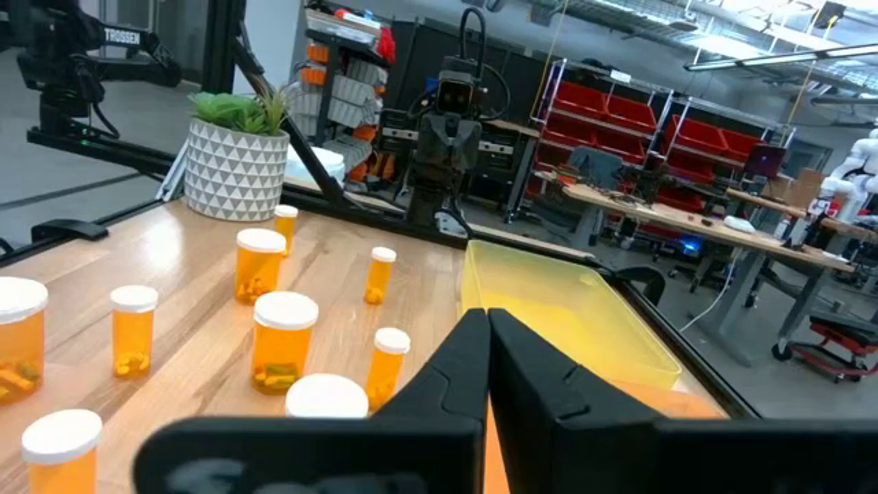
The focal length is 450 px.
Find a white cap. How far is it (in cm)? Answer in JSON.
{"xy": [59, 438], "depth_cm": 18.9}
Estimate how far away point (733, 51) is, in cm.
456.0
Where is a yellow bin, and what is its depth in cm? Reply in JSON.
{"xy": [553, 292], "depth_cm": 63.0}
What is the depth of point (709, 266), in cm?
390.0
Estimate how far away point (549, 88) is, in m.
4.12
